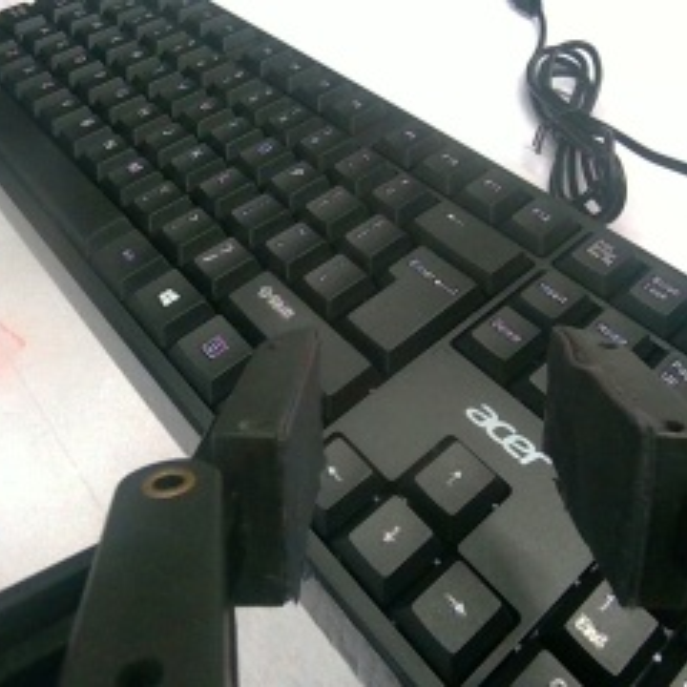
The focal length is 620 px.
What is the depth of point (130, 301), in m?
0.175
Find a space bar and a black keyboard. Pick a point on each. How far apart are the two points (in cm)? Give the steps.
Space bar: pixel (70, 198), depth ≈ 20.3 cm
Black keyboard: pixel (253, 207), depth ≈ 19.2 cm
Gap in the image plane ≈ 6.3 cm
Depth gap = 20.3 - 19.2 = 1.1 cm
Distance = sqrt(gap in the image plane^2 + depth gap^2) = sqrt(6.3^2 + 1.1^2) = 6.4 cm
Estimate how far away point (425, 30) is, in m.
0.306
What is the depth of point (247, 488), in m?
0.074
